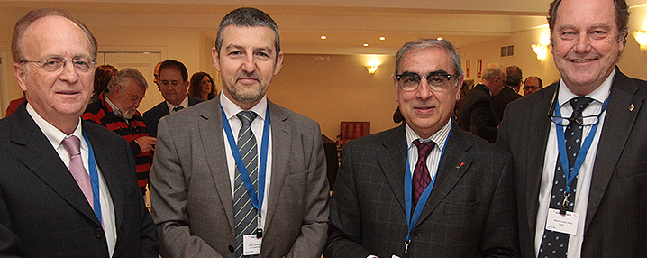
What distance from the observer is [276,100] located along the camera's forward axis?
1470 cm

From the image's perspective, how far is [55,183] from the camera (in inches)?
55.2

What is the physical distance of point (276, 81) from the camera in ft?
48.2

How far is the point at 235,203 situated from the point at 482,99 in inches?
160

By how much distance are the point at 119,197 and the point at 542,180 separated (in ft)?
4.75

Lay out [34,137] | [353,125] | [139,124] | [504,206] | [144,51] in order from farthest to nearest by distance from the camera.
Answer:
[353,125] > [144,51] > [139,124] > [504,206] > [34,137]

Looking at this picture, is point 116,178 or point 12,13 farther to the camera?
point 12,13

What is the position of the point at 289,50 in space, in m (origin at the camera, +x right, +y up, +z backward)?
(-0.92, 2.12, -13.15)

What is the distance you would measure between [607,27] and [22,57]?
6.07 ft

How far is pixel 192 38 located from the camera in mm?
8123

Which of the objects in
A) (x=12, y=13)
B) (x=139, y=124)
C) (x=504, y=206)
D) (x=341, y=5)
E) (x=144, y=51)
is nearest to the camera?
(x=504, y=206)

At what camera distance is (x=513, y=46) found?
927 cm

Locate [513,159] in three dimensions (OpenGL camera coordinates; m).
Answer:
(0.71, -0.11, -1.80)

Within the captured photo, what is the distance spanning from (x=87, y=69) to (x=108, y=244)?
554mm

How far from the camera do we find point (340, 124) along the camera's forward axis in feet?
49.3

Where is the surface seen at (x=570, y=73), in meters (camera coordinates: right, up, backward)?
(0.84, 0.19, -1.62)

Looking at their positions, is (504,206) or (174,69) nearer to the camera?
(504,206)

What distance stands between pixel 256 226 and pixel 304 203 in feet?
0.66

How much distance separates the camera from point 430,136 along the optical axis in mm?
1814

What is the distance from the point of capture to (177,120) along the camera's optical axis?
5.73ft

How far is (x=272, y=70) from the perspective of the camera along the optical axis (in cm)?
177

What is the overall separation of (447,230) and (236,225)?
743 millimetres

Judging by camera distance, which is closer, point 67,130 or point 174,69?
point 67,130
